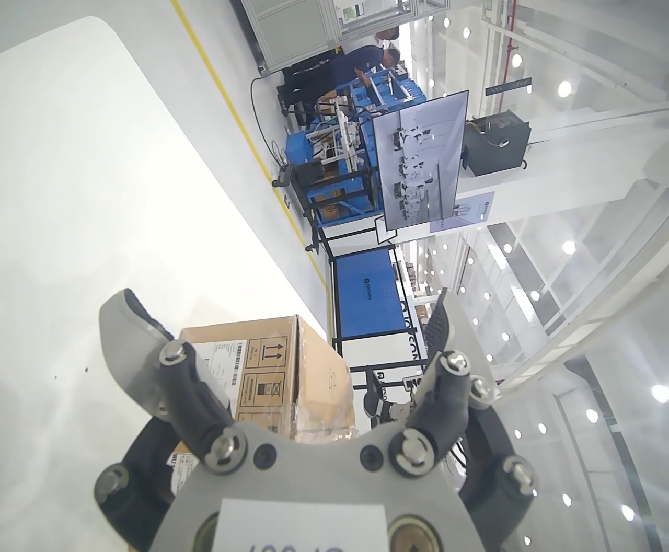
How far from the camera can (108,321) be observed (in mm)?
82

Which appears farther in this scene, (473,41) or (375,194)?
(473,41)

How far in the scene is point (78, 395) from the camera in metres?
0.201

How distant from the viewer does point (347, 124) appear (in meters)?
2.856

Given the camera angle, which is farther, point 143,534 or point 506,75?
point 506,75

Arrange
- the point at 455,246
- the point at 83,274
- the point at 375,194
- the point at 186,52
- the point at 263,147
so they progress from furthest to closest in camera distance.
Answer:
the point at 455,246 → the point at 375,194 → the point at 263,147 → the point at 186,52 → the point at 83,274

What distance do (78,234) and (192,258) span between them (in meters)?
0.148

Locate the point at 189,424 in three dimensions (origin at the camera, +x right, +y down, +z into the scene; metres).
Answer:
(-0.035, 0.038, 0.065)

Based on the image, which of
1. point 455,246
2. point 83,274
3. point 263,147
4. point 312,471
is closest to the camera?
point 312,471

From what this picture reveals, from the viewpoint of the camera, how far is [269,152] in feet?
8.388

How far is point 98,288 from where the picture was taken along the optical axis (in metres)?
0.234

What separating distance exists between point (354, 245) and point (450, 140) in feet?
7.228

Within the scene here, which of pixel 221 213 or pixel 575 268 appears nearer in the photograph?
pixel 221 213

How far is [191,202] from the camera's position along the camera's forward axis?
1.241 ft

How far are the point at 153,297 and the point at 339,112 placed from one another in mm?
3260

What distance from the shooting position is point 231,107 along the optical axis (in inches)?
77.10

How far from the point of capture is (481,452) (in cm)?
6.9

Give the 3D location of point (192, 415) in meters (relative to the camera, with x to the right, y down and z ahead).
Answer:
(-0.034, 0.036, 0.066)

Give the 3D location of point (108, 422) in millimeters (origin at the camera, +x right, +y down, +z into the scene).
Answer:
(-197, 132, 219)

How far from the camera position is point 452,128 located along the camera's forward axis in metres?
2.205

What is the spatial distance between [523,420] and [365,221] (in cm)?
521.3

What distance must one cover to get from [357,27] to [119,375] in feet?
12.449

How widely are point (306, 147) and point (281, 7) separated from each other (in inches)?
51.67
